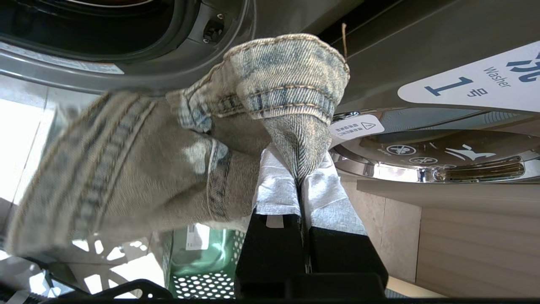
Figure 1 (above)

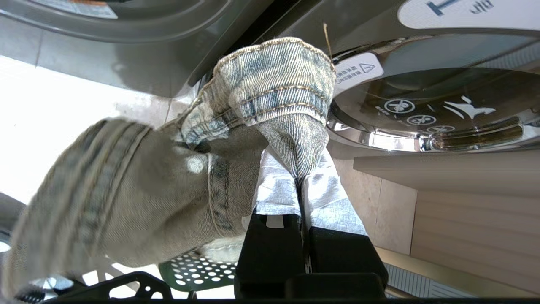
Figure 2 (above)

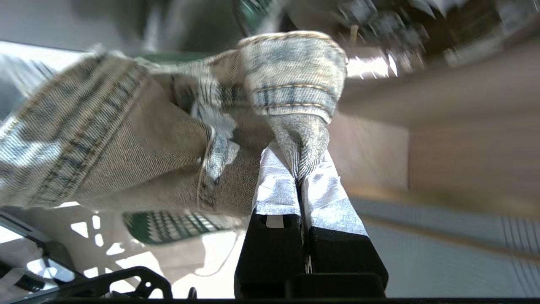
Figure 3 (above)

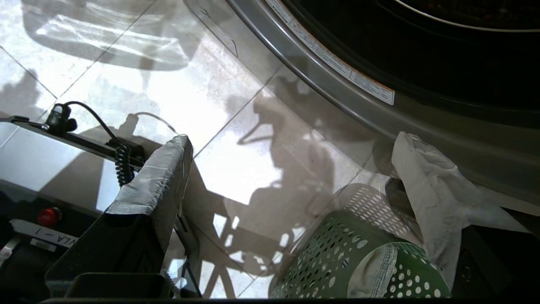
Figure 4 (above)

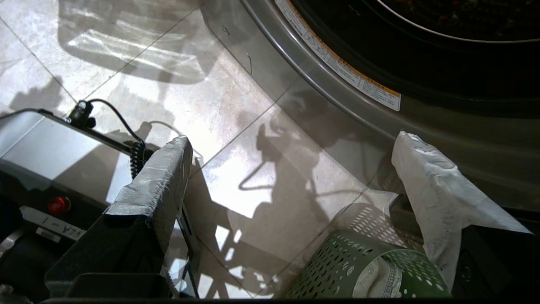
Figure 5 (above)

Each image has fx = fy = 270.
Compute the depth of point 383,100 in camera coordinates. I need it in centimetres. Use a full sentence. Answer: From the viewpoint of this photo, point 383,100 is 35.0 centimeters away.
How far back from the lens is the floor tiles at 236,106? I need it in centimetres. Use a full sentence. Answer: The distance between the lens and the floor tiles at 236,106 is 67.2 centimeters.
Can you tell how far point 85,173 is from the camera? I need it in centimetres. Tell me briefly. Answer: The image puts point 85,173 at a depth of 43.7 centimeters.
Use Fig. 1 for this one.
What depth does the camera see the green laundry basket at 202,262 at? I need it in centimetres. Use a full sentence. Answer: Measured from the camera, the green laundry basket at 202,262 is 87.3 centimeters away.
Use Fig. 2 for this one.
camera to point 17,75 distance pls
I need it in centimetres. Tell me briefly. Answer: In camera coordinates, point 17,75 has a depth of 64.2 centimeters.
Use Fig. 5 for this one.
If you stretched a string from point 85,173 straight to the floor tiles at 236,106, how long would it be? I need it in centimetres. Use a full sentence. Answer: The straight-line distance between point 85,173 and the floor tiles at 236,106 is 35.0 centimeters.
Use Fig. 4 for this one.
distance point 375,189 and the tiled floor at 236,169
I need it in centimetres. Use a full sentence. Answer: The distance from point 375,189 to the tiled floor at 236,169 is 34.4 centimeters.
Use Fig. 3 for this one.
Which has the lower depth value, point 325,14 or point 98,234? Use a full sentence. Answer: In the depth comparison of point 325,14 and point 98,234, the closer one is point 325,14.
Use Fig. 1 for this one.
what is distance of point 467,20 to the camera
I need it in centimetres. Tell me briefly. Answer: The z-distance from the camera to point 467,20 is 19.3 centimeters.
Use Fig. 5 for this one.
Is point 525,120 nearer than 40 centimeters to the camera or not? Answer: yes
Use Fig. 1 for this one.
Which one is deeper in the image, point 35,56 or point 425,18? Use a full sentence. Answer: Between point 425,18 and point 35,56, the one lying at greater depth is point 35,56.
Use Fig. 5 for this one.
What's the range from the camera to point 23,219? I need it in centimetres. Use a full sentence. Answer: Seen from the camera, point 23,219 lies at a depth of 43.5 centimeters.
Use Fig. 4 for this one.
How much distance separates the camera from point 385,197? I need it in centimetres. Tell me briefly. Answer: Point 385,197 is at a depth of 67.9 centimeters.
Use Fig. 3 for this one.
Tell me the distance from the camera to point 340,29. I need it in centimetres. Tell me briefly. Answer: The range from the camera to point 340,29 is 52.8 centimeters.
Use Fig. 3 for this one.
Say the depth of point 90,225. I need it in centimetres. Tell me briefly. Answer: Judging by eye, point 90,225 is 73.8 centimeters from the camera.
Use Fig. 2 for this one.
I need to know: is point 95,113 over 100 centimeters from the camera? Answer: no
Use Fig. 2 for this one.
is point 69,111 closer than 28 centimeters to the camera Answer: no
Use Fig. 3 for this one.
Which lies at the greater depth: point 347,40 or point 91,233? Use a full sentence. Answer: Measured from the camera, the farther of point 347,40 and point 91,233 is point 91,233.
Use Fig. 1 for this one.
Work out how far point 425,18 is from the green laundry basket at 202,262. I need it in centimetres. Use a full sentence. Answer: Point 425,18 and the green laundry basket at 202,262 sit about 87.4 centimeters from each other.
